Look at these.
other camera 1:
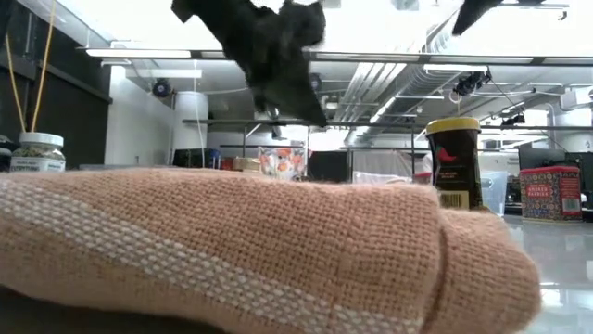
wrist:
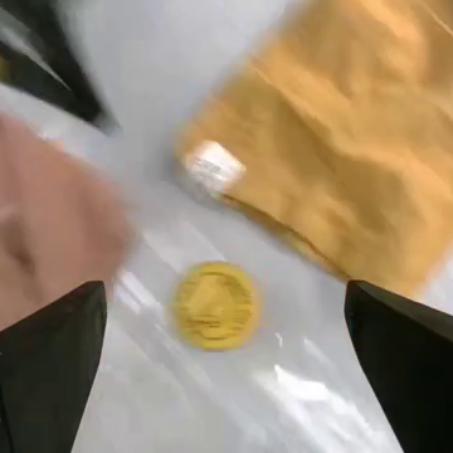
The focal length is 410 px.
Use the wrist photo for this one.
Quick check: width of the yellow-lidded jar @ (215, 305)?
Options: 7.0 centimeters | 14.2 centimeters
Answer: 7.0 centimeters
